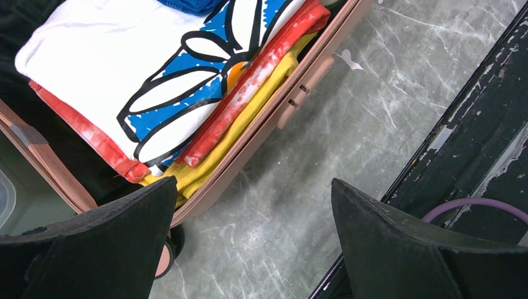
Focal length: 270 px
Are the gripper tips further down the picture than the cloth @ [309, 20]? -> yes
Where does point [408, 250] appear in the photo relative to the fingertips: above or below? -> below
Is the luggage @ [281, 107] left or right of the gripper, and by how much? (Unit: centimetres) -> right 2.1 centimetres
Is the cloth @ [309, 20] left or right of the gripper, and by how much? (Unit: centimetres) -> right 5.0 centimetres
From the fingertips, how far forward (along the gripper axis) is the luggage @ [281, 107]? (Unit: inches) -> 3.8 inches
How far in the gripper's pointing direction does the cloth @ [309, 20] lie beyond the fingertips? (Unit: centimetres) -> 18.7 centimetres
